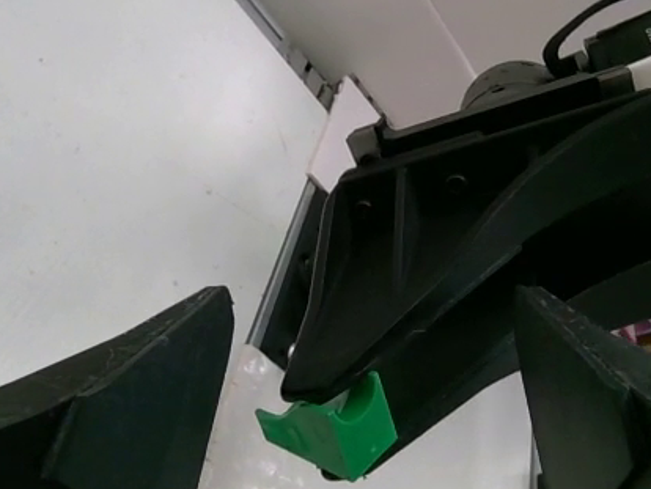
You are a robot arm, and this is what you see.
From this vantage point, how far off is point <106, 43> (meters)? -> 0.470 meters
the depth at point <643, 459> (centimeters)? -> 7.0 centimeters
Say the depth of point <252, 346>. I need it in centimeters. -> 48.2 centimeters
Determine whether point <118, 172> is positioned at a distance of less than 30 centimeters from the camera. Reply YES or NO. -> NO
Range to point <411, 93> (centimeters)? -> 75.2 centimeters
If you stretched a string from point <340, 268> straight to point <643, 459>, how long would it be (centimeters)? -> 11.1 centimeters
